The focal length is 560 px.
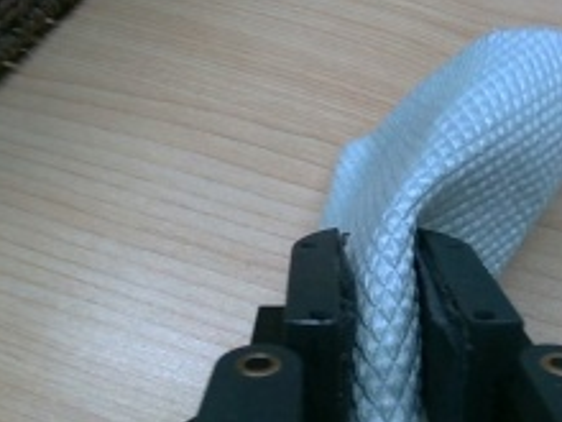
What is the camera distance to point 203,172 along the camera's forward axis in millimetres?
176

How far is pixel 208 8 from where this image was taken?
22.2 cm

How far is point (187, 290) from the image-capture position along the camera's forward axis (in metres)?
0.153

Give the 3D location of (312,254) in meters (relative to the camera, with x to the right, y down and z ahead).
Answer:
(0.006, 0.007, 0.093)

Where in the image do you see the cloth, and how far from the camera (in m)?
(489,126), 0.104 m

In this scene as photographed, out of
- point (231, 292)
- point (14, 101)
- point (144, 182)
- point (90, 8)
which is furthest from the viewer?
point (90, 8)

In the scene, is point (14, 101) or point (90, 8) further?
point (90, 8)

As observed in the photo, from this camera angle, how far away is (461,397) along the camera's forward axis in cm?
7.0

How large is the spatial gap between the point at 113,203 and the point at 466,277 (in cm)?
11.9

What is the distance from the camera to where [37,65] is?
0.685 ft

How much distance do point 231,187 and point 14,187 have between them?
67mm

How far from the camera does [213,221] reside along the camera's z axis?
0.543 ft

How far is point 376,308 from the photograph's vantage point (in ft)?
0.287

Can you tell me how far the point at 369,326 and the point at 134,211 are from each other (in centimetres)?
10.2

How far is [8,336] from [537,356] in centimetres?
13.3

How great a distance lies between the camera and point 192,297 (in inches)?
5.98

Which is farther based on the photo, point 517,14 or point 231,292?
point 517,14

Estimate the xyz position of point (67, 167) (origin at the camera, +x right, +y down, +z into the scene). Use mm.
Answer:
(-66, -13, 181)
